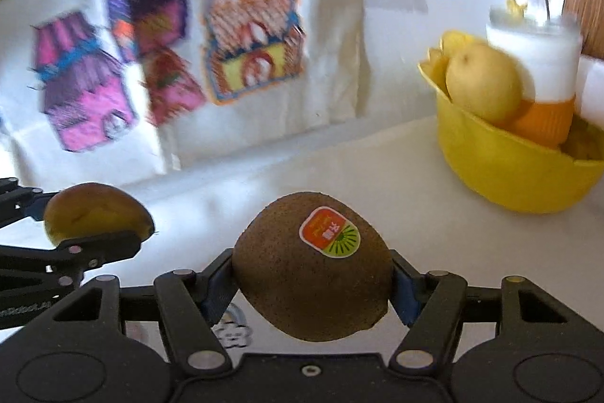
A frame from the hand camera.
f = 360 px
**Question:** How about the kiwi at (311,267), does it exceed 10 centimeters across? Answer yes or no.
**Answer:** no

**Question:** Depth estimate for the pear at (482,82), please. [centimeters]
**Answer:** 20.4 centimeters

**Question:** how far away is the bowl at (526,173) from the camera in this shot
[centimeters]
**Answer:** 22.4 centimeters

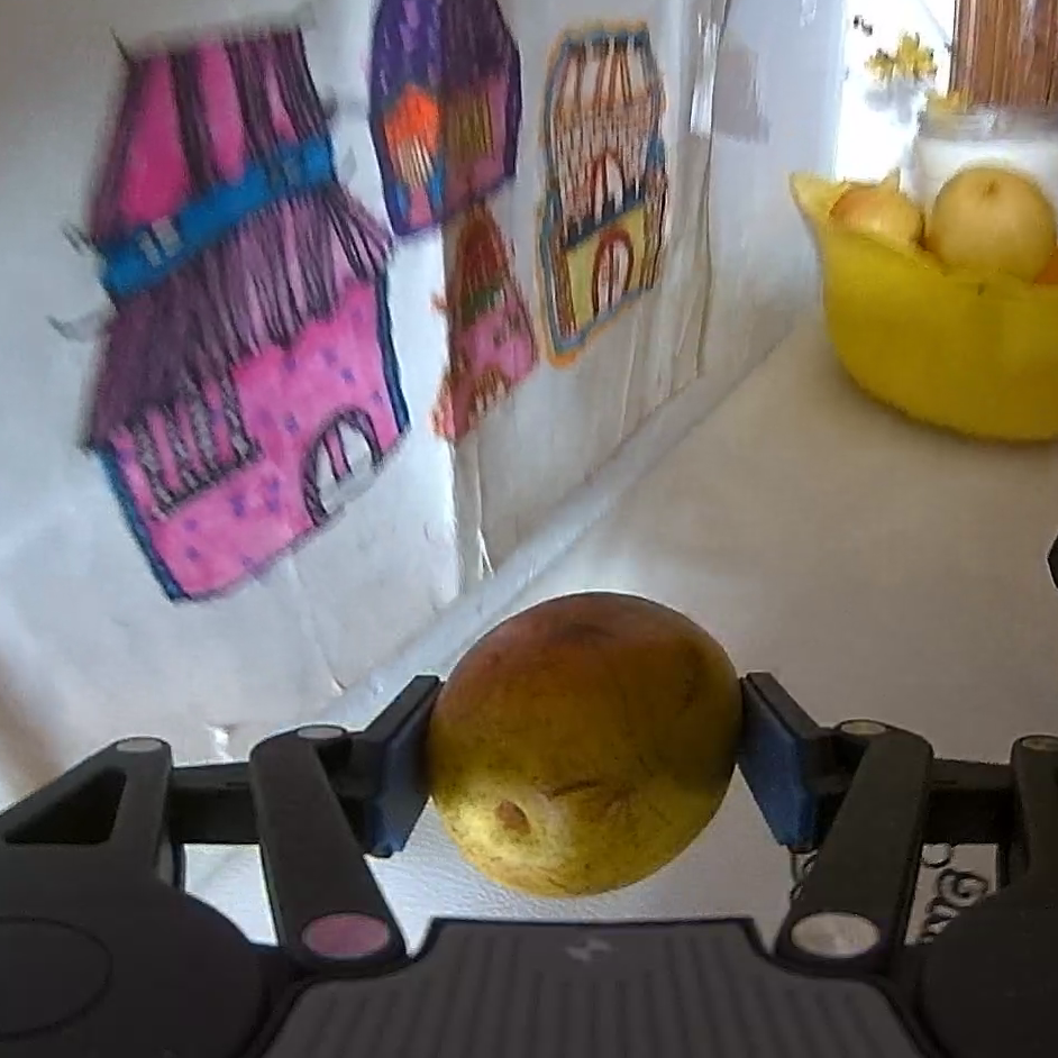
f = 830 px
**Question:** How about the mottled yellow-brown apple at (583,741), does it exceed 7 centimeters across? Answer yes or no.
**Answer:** no

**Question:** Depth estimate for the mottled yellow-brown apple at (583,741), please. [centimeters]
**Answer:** 11.2 centimeters

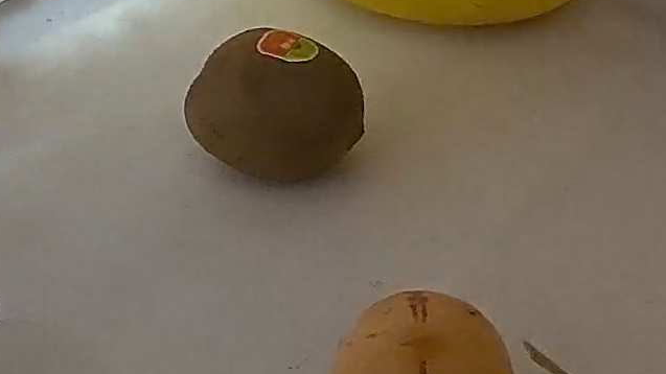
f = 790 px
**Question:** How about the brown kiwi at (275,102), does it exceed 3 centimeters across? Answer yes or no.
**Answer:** yes

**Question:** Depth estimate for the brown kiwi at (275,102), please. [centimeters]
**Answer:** 26.8 centimeters

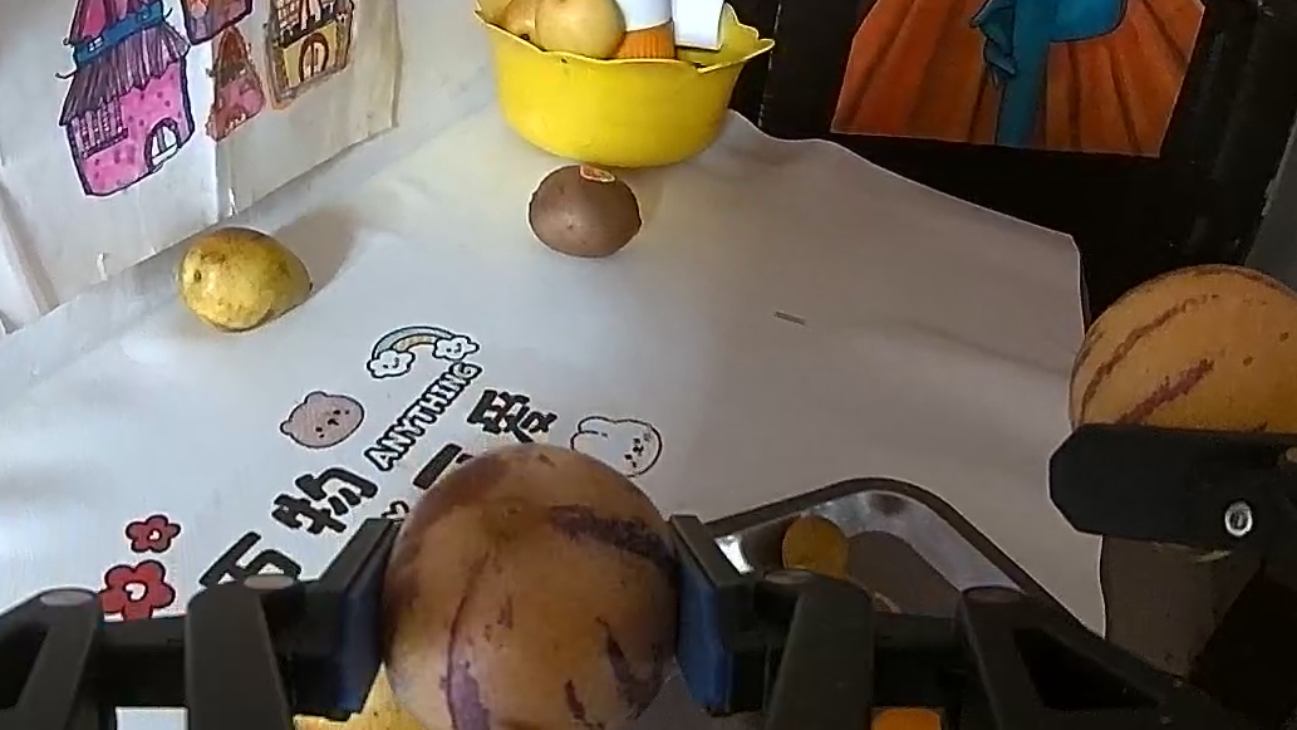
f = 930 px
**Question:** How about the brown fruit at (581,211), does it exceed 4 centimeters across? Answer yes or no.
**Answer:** yes

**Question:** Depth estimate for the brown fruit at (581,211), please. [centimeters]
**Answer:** 53.4 centimeters

